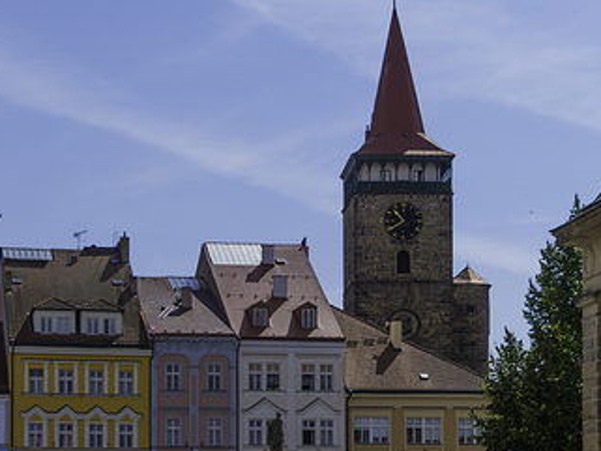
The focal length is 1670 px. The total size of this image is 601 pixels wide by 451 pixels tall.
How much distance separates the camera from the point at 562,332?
41.8m

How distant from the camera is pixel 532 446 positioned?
41631 millimetres

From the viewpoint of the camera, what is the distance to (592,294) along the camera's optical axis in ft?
85.1

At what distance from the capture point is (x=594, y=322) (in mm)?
25826

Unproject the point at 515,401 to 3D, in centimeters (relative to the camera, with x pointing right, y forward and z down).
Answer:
(551, 4258, 451)

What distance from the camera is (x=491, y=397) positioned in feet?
144

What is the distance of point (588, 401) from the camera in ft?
84.5

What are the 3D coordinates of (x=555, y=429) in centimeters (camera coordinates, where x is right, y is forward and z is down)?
(634, 4136, 509)

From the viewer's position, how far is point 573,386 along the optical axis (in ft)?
133

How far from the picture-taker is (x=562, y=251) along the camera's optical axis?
45.4 metres

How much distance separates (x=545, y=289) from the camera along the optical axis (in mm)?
44798
